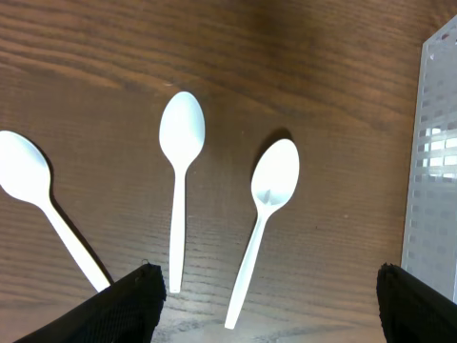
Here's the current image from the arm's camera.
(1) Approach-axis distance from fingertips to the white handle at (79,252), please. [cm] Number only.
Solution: 12.5
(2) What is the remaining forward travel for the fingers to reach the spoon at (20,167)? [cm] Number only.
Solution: 15.0
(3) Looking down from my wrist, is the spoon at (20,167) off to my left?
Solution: yes
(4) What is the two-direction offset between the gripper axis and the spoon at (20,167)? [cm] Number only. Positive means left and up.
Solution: 19.7, -3.2
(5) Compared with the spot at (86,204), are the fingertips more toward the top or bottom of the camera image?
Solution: bottom
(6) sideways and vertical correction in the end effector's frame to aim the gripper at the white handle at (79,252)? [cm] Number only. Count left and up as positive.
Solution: 15.2, -9.7
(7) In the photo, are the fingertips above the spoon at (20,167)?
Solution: no
